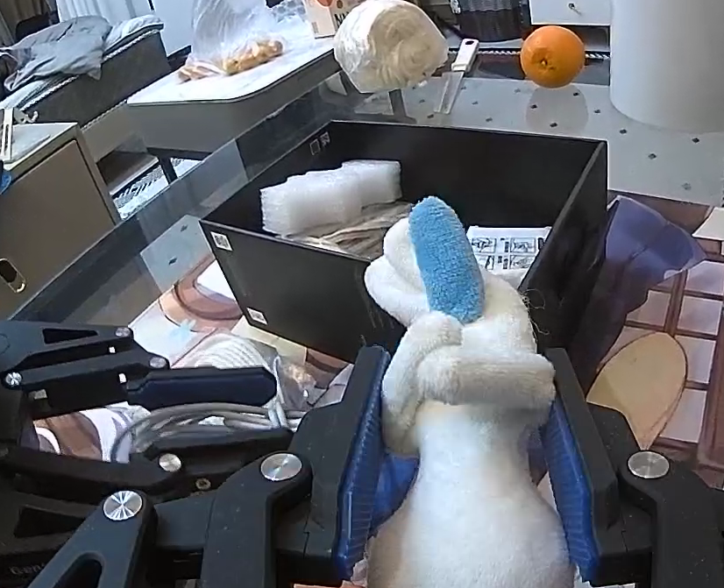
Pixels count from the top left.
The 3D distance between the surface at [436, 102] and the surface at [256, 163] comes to 18.9 centimetres.
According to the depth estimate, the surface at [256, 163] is 50.5 centimetres from the camera.
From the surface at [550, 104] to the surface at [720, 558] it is 47.1 centimetres.
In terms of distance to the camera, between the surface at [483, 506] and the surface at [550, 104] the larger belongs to the surface at [550, 104].
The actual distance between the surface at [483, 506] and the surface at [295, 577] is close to 3.3 centimetres.
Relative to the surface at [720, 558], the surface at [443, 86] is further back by 48.6 centimetres.
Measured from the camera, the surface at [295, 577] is 7.4 centimetres away.
